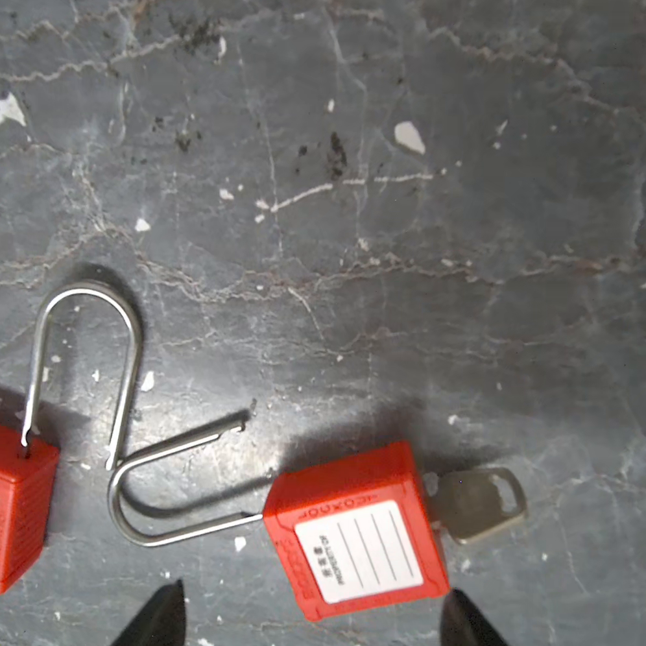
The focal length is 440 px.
Question: Suppose the key @ [481, 506] doesn't move. Would the gripper need to move left to come in line with it? Answer yes or no.
Answer: No

Question: Which way along the image's horizontal axis does the key @ [481, 506] need to go to meet the red padlock @ [357, 532]? Reply with left or right.
Answer: Left

